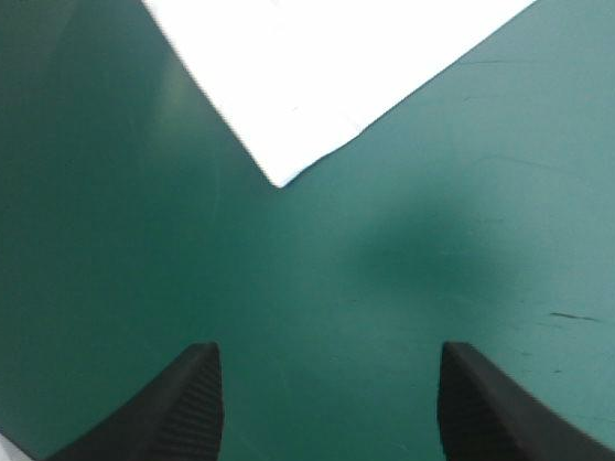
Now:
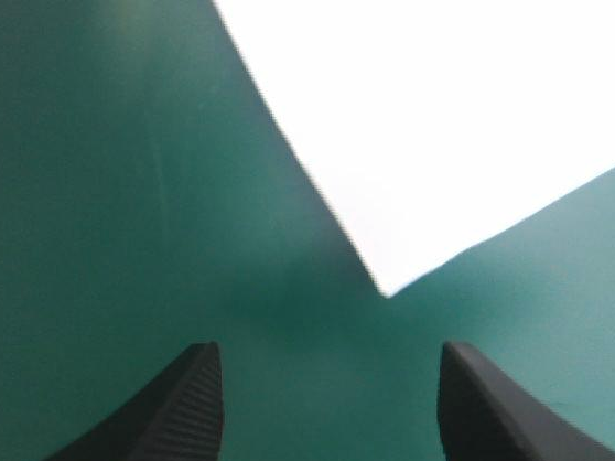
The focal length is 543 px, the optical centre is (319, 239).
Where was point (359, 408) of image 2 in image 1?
[283, 274]
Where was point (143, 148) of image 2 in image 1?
[132, 109]
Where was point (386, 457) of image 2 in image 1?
[303, 307]
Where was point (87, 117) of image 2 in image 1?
[96, 92]
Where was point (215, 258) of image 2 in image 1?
[182, 179]
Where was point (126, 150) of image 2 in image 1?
[121, 112]
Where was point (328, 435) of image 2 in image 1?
[265, 295]
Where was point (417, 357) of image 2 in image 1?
[316, 234]
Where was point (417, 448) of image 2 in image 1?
[323, 298]
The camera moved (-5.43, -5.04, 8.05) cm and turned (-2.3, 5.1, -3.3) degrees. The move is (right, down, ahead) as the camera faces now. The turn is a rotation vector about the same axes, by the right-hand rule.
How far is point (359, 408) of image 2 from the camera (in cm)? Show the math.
Same point in image 1: (283, 274)
Lens distortion: small
With the camera's turn undone = (283, 274) rotated by (2.3, -5.1, 3.3) degrees = (233, 249)
Parallax in y = 249 − 408 = -159 px
Pixels from centre = 249 − 239 = 10 px
Depth = (focal length × move down − pixels from centre × move ahead) ÷ parallax = (543 × (-5.04) − 10 × 8.05) ÷ (-159) = (-2736.72 − 80.5) ÷ (-159) = -2817.22 ÷ (-159) = 17.7 cm
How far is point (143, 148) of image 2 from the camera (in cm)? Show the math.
Same point in image 1: (132, 109)
Lens distortion: small
With the camera's turn undone = (132, 109) rotated by (2.3, -5.1, 3.3) degrees = (83, 68)
Parallax in y = 68 − 148 = -80 px
Pixels from centre = 68 − 239 = -171 px
Depth = (focal length × move down − pixels from centre × move ahead) ÷ parallax = (543 × (-5.04) − (-171) × 8.05) ÷ (-80) = (-2736.72 − (-1376.55)) ÷ (-80) = -1360.17 ÷ (-80) = 17.0 cm
